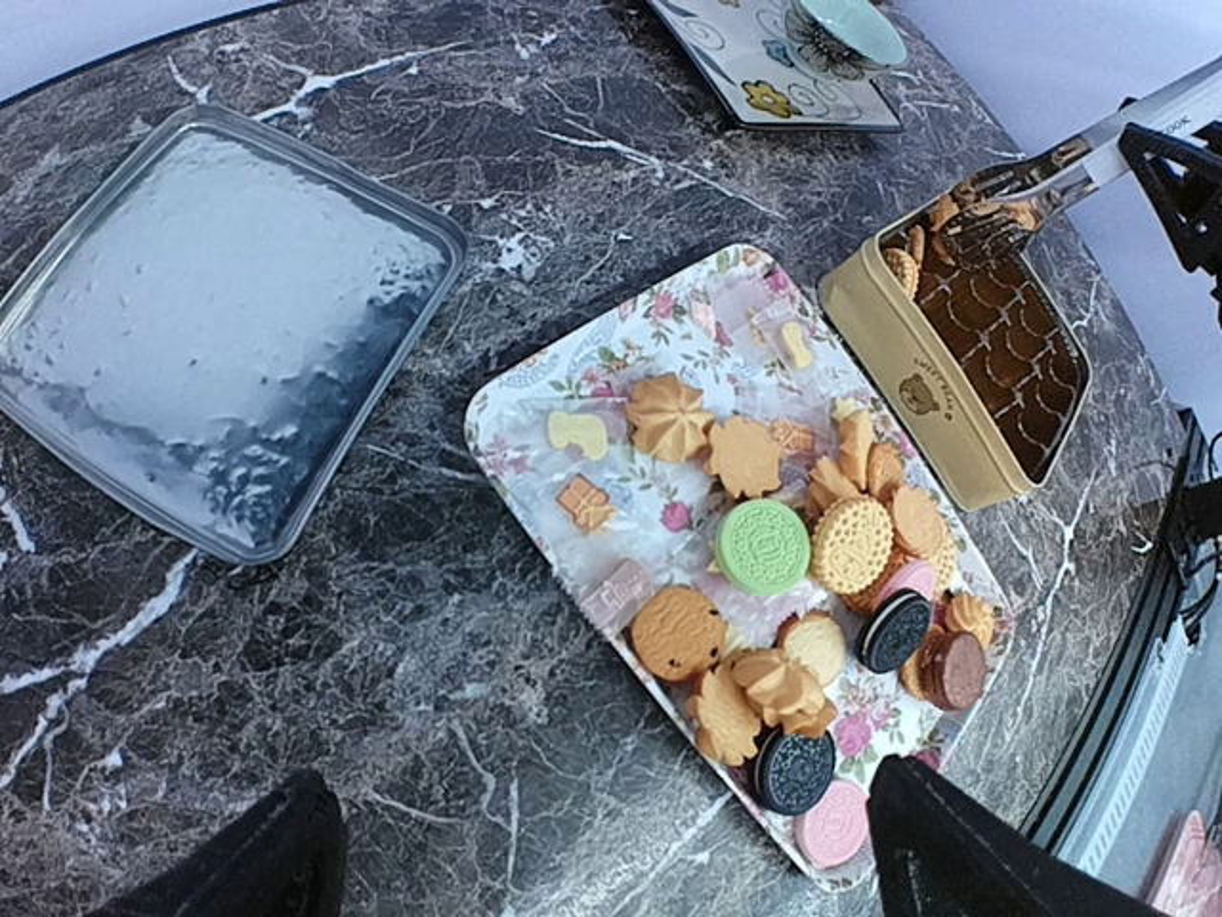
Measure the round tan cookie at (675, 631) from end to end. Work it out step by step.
True size ≈ 3.7 cm
Endpoints: (653, 598), (702, 671)
Size in the image = sqrt((702 - 653)^2 + (671 - 598)^2) = 88 px
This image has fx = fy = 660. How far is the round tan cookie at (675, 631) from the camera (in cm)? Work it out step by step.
Distance = focal length * true size / size in the image = 660 * 3.7 / 88 = 27.8 cm
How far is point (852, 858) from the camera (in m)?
0.267
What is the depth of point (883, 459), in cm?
33.6
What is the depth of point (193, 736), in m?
0.201
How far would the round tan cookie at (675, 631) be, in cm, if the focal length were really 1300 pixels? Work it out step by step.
Distance = focal length * true size / size in the image = 1300 * 3.7 / 88 = 54.7 cm
